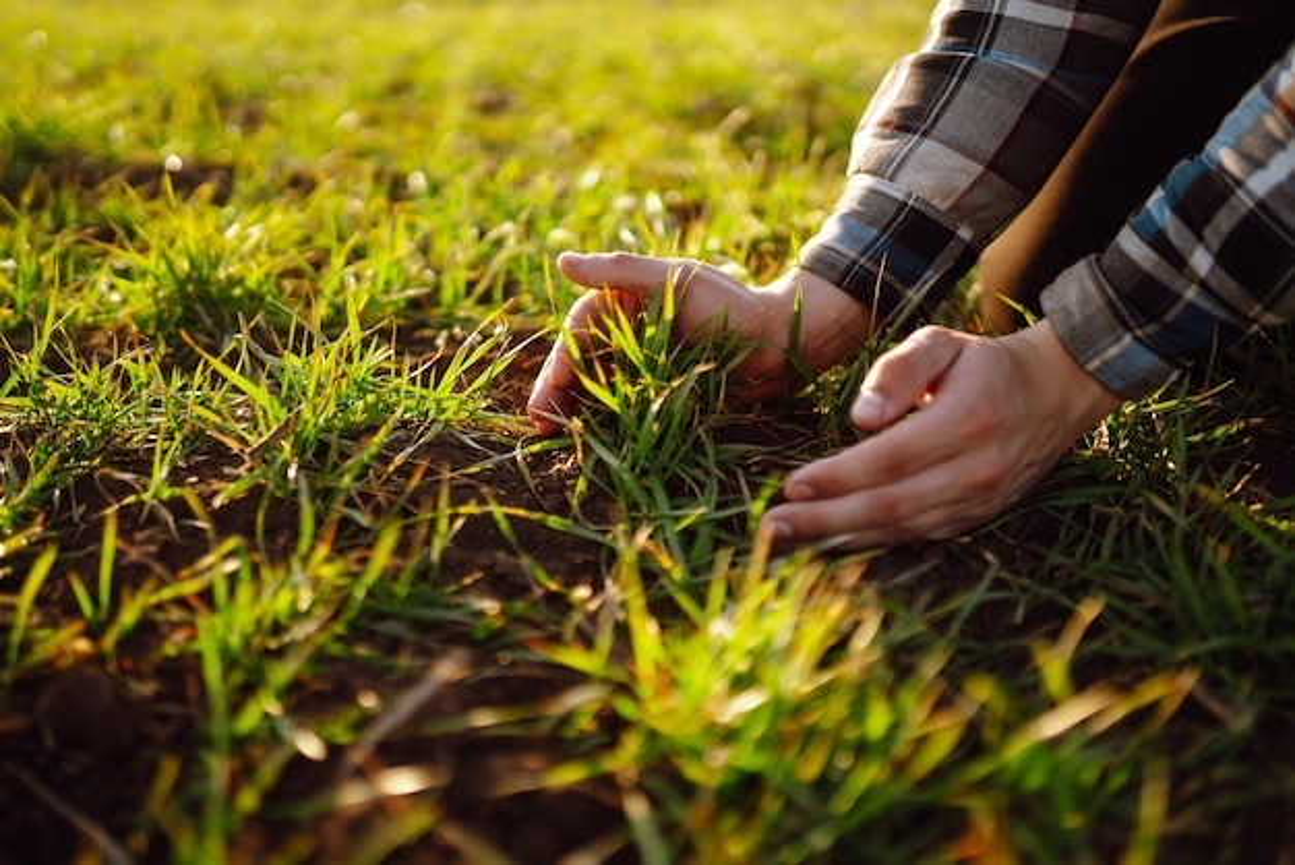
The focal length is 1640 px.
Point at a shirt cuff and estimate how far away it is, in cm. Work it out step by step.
Pixel: (890, 251)
Opposite edges: (822, 228), (962, 274)
Size in pixels = sqrt((962 - 822)**2 + (274 - 228)**2) = 147 px
True size ~ 9.5 cm
Distance = focal length * true size / size in pixels = 1640 * 9.5 / 147 = 106.0 cm
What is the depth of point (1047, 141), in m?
1.06
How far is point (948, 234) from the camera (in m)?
1.06
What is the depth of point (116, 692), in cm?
82.1
